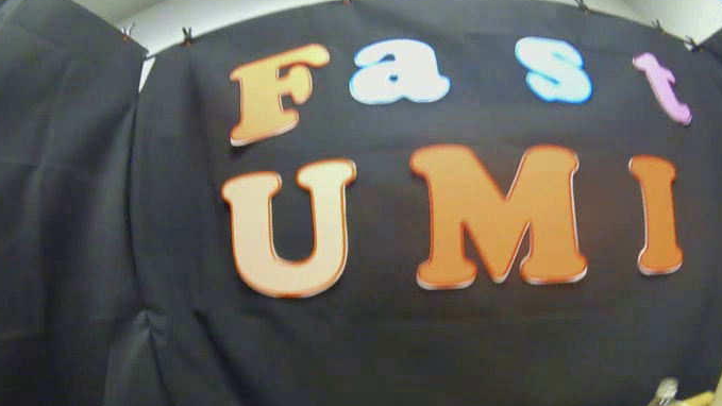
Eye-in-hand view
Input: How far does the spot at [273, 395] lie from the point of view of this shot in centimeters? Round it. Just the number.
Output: 67
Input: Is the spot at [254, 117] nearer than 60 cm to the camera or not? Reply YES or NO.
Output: NO
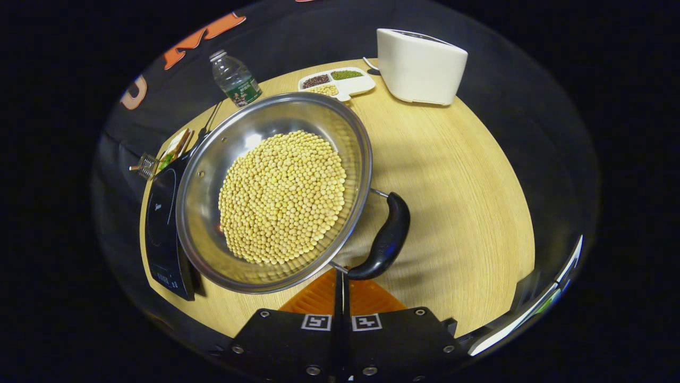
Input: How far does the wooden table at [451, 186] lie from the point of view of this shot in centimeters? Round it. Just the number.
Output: 18
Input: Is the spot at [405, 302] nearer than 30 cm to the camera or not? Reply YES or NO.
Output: YES
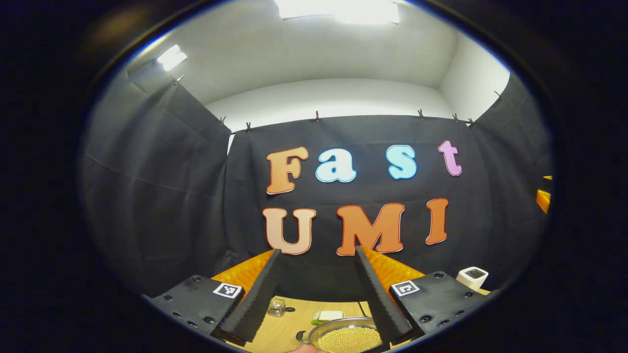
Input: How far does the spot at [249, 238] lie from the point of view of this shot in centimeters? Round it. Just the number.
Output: 85
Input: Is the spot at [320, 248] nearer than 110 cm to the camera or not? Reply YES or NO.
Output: YES
